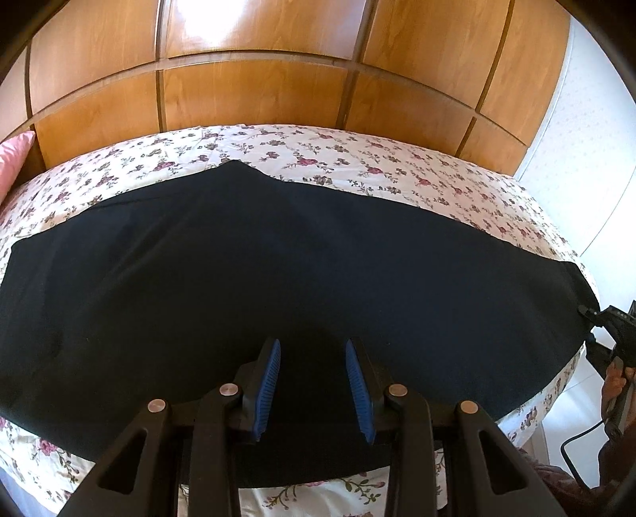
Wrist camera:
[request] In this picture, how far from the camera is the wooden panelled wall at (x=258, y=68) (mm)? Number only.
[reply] 325
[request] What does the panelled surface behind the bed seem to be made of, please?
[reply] It seems to be made of wood.
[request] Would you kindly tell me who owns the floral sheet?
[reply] I can't tell who owns it from the photo.
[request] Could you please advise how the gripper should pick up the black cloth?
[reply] Pinch an edge and lift gently.
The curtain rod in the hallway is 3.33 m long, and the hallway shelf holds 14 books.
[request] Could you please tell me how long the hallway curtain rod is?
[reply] The hallway curtain rod is 3.33 m long.
